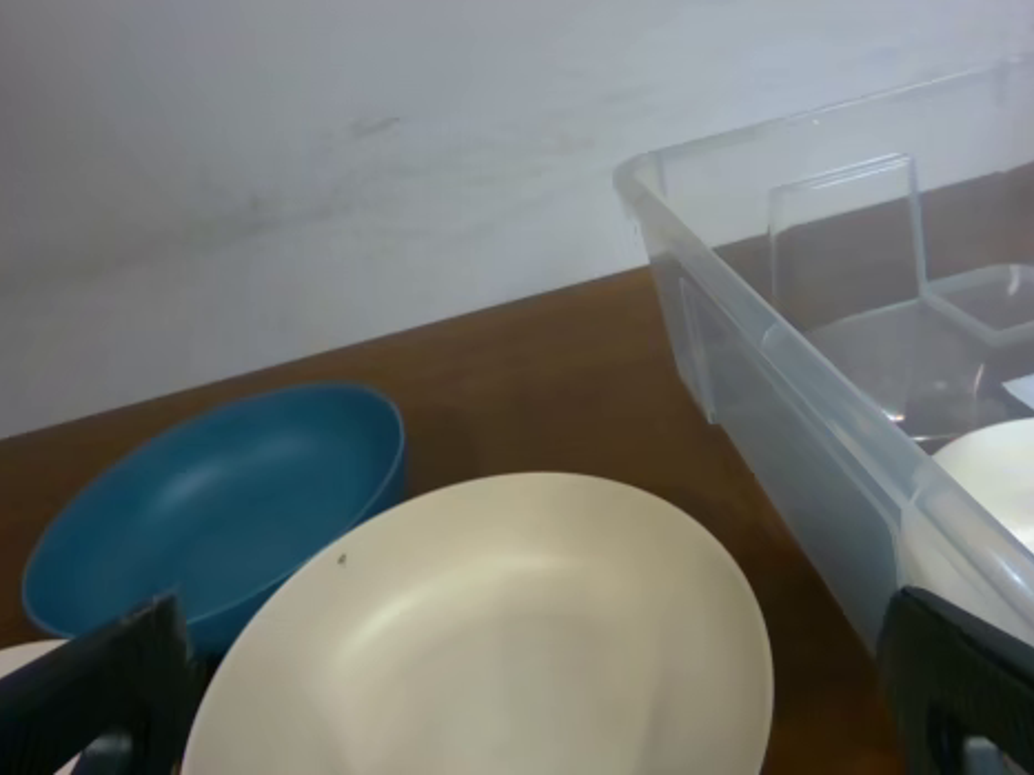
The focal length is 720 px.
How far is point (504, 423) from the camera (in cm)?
46.6
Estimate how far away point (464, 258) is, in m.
0.60
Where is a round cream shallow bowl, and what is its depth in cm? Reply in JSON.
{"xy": [520, 633], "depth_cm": 31.3}
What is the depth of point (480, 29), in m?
0.52
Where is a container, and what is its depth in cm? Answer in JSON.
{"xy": [948, 234], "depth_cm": 46.3}
